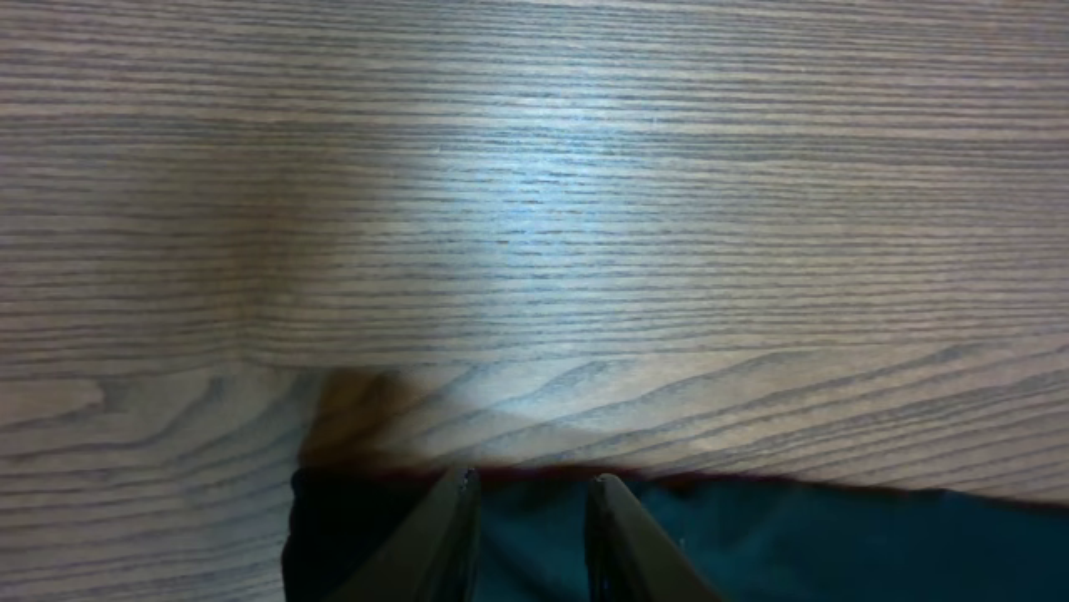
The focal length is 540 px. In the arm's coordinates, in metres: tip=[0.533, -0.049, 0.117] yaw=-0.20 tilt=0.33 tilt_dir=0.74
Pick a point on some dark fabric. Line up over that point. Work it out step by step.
Dark fabric: at (789, 542)
Going straight down, the gripper lands at: (472, 331)
Error right in the picture ~ 0.149 m
Error up in the picture ~ -0.109 m
Picture right, in the arm's axes = (cos(yaw), sin(yaw)) = (cos(-0.20), sin(-0.20)) = (0.980, -0.199)
Picture up, in the arm's axes = (-sin(yaw), cos(yaw)) = (0.199, 0.980)
Move = error right * picture right + error up * picture up = 0.149 * (0.980, -0.199) + (-0.109) * (0.199, 0.980) = (0.124, -0.136) m
New position = tip + move = (0.533, -0.049) + (0.124, -0.136) = (0.657, -0.185) m
Length of the move = sqrt(0.124**2 + (-0.136)**2) = 0.184 m
Lined up before the move (within 0.02 m)? 0.184 >= 0.02, so no
